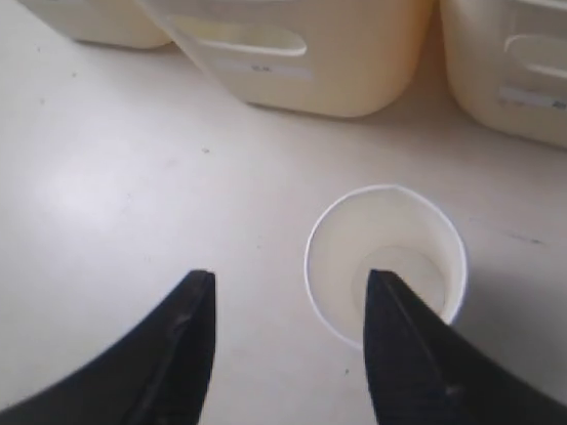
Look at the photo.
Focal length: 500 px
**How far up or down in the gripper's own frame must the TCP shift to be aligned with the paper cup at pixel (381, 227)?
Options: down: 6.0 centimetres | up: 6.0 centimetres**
down: 6.0 centimetres

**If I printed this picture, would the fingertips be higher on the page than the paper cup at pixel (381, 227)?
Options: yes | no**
no

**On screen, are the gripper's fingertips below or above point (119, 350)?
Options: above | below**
above

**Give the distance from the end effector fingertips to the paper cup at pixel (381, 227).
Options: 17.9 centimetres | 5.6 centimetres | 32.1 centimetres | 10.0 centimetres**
17.9 centimetres

